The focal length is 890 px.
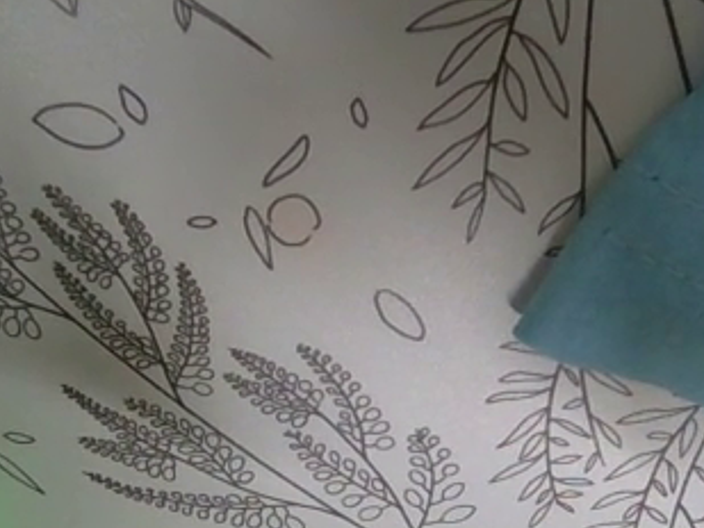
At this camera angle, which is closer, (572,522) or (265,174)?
(265,174)

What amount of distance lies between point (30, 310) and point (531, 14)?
64 millimetres

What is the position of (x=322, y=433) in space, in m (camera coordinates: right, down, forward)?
(-0.004, 0.022, 0.111)

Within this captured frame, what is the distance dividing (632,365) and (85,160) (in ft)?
0.210

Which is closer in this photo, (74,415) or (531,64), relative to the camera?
(531,64)

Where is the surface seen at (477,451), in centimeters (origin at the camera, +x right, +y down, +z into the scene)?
(1.6, 2.4, 11.1)

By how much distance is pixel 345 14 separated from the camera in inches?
3.41

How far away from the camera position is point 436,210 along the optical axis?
0.314 ft

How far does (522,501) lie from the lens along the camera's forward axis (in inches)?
4.54

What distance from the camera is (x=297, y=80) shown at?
0.090m

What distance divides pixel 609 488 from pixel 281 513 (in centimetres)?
4.4

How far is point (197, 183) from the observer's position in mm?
96

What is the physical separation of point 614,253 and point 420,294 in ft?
0.072

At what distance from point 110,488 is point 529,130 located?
7.2 cm

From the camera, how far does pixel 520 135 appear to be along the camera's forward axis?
0.300 ft

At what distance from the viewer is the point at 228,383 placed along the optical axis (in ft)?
0.355

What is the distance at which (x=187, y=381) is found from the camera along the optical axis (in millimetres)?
108

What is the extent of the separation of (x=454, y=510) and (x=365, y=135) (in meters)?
0.054

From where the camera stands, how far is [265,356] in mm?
106

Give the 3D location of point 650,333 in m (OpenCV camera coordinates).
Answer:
(0.033, 0.008, 0.097)

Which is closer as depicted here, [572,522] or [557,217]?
[557,217]
